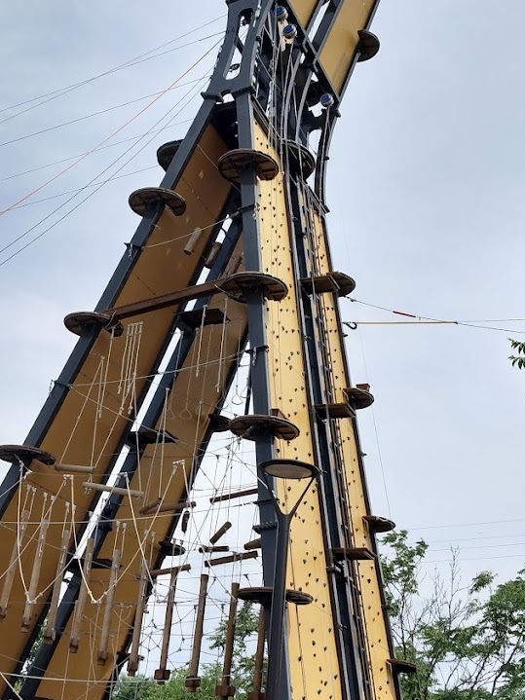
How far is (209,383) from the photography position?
55.7 feet

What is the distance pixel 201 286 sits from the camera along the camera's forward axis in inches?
614

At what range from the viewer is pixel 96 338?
15.9 meters

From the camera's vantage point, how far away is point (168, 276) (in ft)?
55.7

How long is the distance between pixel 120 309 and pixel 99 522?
11.8 feet

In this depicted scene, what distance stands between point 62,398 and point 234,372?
3.40 m

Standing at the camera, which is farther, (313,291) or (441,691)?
(441,691)

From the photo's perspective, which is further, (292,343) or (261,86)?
(261,86)

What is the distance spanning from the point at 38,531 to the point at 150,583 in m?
1.95

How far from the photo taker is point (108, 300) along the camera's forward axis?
16.0 metres

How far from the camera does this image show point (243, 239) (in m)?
14.6

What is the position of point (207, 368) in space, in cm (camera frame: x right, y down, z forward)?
(-99, 33, 1695)

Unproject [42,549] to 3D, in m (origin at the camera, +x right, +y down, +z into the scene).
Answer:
(-3.36, 3.05, 14.16)

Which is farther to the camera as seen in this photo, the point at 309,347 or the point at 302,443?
the point at 309,347

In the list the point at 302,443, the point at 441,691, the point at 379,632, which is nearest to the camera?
the point at 302,443

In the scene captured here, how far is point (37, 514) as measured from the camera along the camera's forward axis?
14718mm

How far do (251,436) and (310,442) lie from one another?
2071 millimetres

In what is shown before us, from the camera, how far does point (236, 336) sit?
56.8 feet

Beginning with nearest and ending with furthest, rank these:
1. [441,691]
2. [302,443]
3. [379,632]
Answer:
1. [302,443]
2. [379,632]
3. [441,691]

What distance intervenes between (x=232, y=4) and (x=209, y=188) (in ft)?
12.0

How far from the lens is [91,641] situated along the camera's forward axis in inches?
602

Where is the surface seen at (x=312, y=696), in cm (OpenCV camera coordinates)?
(62, 436, 1190)

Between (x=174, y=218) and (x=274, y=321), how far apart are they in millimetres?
3917
